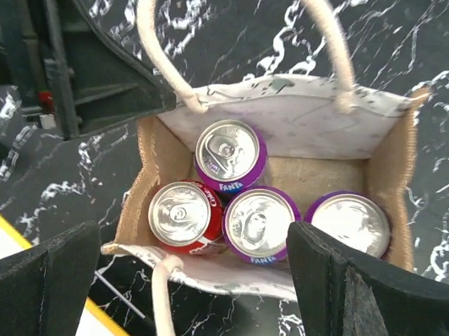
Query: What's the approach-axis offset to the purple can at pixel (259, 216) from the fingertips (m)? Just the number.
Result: 0.068
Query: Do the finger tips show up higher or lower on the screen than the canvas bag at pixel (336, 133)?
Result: lower
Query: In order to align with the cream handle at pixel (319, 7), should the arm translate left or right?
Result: right
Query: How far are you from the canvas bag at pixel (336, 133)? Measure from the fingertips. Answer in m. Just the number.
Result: 0.198
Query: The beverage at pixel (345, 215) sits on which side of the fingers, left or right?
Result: right
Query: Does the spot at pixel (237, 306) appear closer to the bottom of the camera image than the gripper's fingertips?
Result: yes
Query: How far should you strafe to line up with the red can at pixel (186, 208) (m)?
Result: 0.012 left
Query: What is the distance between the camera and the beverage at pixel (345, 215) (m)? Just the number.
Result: 0.246
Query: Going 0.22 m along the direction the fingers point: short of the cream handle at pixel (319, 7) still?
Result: no
